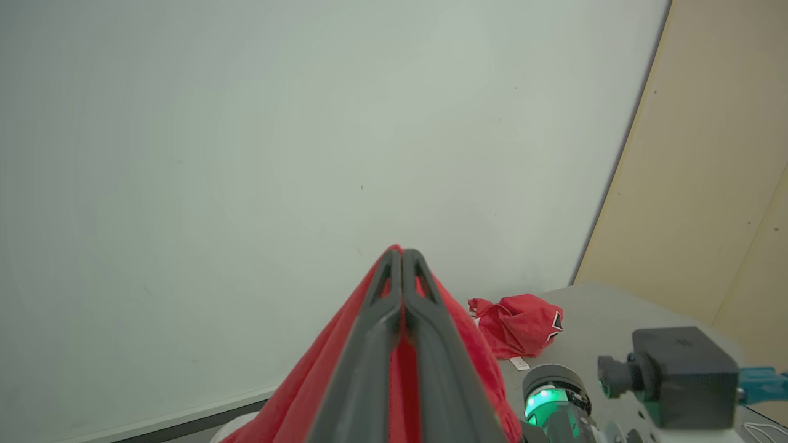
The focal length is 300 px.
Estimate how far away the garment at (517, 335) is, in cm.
58.5
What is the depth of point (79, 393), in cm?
52.0
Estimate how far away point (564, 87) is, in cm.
102.4
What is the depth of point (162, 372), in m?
0.595
